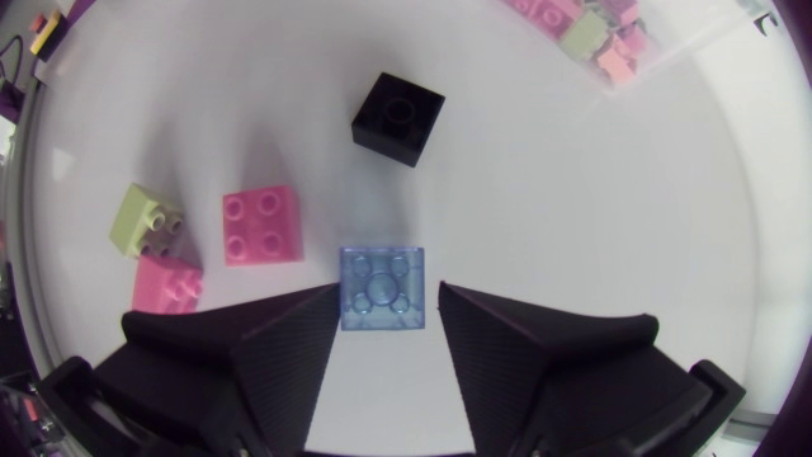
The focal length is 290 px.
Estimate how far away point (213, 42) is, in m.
0.144
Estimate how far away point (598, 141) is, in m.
0.153
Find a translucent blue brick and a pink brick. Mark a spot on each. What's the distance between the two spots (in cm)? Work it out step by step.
Translucent blue brick: at (382, 272), depth ≈ 12.0 cm
Pink brick: at (260, 211), depth ≈ 10.6 cm
Offset across the image ≈ 5.5 cm
Depth offset = 12.0 − 10.6 = 1.4 cm
Distance = √(offset across the image² + depth offset²) = √(5.5² + 1.4²) = 5.7 cm
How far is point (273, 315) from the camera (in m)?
0.068
